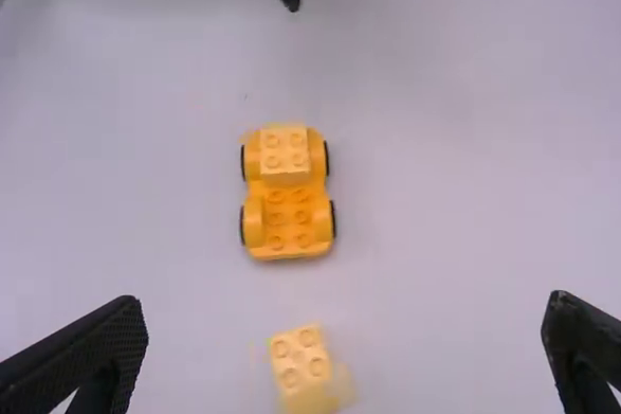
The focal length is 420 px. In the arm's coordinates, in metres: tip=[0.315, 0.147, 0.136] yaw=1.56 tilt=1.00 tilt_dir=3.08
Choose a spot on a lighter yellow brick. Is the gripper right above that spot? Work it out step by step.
Lighter yellow brick: at (284, 155)
Where the gripper would land: (325, 373)
Gap right in the picture ~ -0.029 m
Gap up in the picture ~ 0.127 m
Picture right, in the arm's axes = (cos(yaw), sin(yaw)) = (cos(1.56), sin(1.56)) = (0.011, 1.000)
Picture up, in the arm's axes = (-sin(yaw), cos(yaw)) = (-1.000, 0.011)
Move = gap right * picture right + gap up * picture up = -0.029 * (0.011, 1.000) + 0.127 * (-1.000, 0.011) = (-0.127, -0.028) m
New position = tip + move = (0.315, 0.147) + (-0.127, -0.028) = (0.188, 0.119) m
Length of the move = sqrt((-0.127)**2 + (-0.028)**2) = 0.130 m
Lined up (within 0.02 m)? 0.130 >= 0.02, so no
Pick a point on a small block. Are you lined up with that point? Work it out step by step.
Small block: at (302, 362)
Where the gripper would land: (325, 373)
Gap right in the picture ~ -0.014 m
Gap up in the picture ~ 0.005 m
Picture right, in the arm's axes = (cos(yaw), sin(yaw)) = (cos(1.56), sin(1.56)) = (0.011, 1.000)
Picture up, in the arm's axes = (-sin(yaw), cos(yaw)) = (-1.000, 0.011)
Move = gap right * picture right + gap up * picture up = -0.014 * (0.011, 1.000) + 0.005 * (-1.000, 0.011) = (-0.005, -0.014) m
New position = tip + move = (0.315, 0.147) + (-0.005, -0.014) = (0.310, 0.133) m
Length of the move = sqrt((-0.005)**2 + (-0.014)**2) = 0.015 m
Lined up (within 0.02 m)? 0.015 < 0.02, so yes
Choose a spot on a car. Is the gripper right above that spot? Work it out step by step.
Car: at (288, 225)
Where the gripper would land: (325, 373)
Gap right in the picture ~ -0.025 m
Gap up in the picture ~ 0.086 m
Picture right, in the arm's axes = (cos(yaw), sin(yaw)) = (cos(1.56), sin(1.56)) = (0.011, 1.000)
Picture up, in the arm's axes = (-sin(yaw), cos(yaw)) = (-1.000, 0.011)
Move = gap right * picture right + gap up * picture up = -0.025 * (0.011, 1.000) + 0.086 * (-1.000, 0.011) = (-0.086, -0.024) m
New position = tip + move = (0.315, 0.147) + (-0.086, -0.024) = (0.229, 0.123) m
Length of the move = sqrt((-0.086)**2 + (-0.024)**2) = 0.089 m
Lined up (within 0.02 m)? 0.089 >= 0.02, so no
